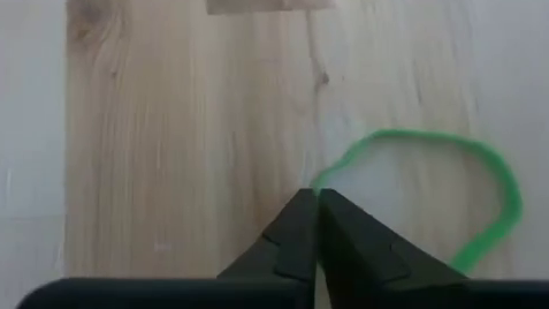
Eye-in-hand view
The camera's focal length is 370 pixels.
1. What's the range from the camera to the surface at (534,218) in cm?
11.2 cm
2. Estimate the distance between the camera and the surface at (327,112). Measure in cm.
11.4 cm
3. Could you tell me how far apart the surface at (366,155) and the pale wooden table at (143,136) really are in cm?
6.7 cm
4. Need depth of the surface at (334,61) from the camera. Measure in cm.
11.5 cm
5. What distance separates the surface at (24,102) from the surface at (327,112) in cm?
9.0 cm
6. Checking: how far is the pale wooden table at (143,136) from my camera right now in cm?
11.1 cm
